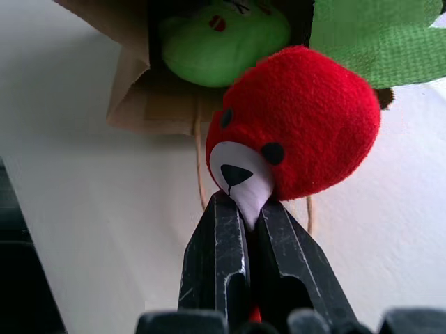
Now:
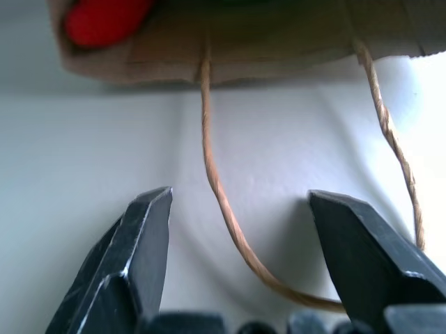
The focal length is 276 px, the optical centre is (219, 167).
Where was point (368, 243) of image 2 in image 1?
on the gripper
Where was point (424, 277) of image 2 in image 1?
on the gripper
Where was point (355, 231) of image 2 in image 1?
on the gripper
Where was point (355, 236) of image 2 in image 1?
on the gripper
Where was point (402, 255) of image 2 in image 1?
on the gripper
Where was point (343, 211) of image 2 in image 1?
on the gripper
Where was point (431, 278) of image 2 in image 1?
on the gripper
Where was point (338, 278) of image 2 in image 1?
on the gripper
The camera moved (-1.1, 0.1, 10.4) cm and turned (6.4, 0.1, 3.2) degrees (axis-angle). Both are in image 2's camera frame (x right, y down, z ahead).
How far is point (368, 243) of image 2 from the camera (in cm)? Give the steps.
In image 1: it moves with the camera, so can't triangulate
Depth ≈ 6.6 cm
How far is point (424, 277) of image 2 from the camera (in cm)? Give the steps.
In image 1: it moves with the camera, so can't triangulate
Depth ≈ 5.8 cm
